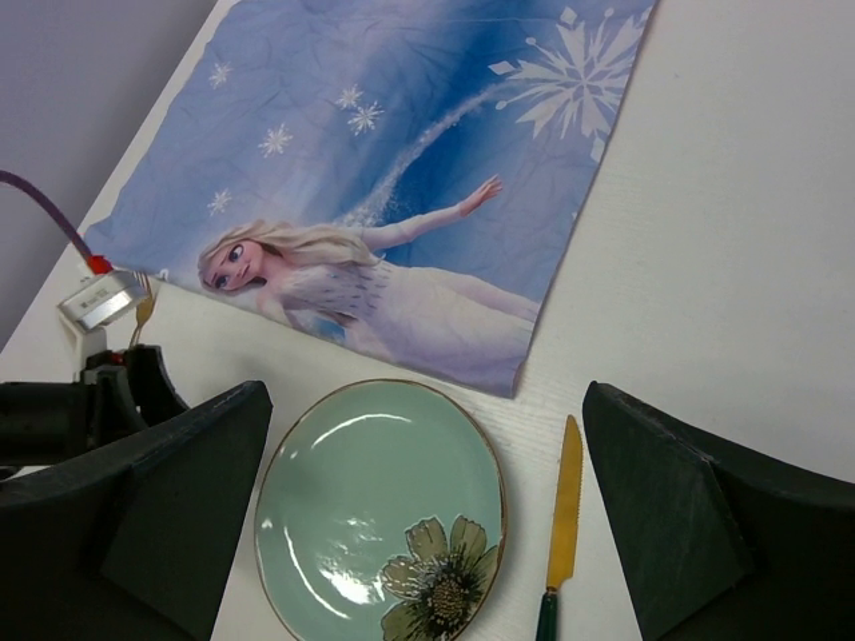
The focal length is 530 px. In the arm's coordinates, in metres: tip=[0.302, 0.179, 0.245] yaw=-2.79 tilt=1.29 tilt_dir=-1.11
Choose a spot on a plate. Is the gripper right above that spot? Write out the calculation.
Plate: at (381, 510)
Where the gripper would land: (556, 484)
Offset right in the picture ≈ -0.131 m
Offset up in the picture ≈ -0.014 m
Picture right, in the arm's axes = (cos(yaw), sin(yaw)) = (cos(-2.79), sin(-2.79)) = (-0.939, -0.344)
Picture up, in the arm's axes = (-sin(yaw), cos(yaw)) = (0.344, -0.939)
Move = offset right × picture right + offset up × picture up = -0.131 × (-0.939, -0.344) + (-0.014) × (0.344, -0.939) = (0.118, 0.058) m
New position = tip + move = (0.302, 0.179) + (0.118, 0.058) = (0.420, 0.237) m
Distance to move = √(0.118² + 0.058²) = 0.131 m
Lined up (within 0.02 m)? 0.131 ≥ 0.02, so no
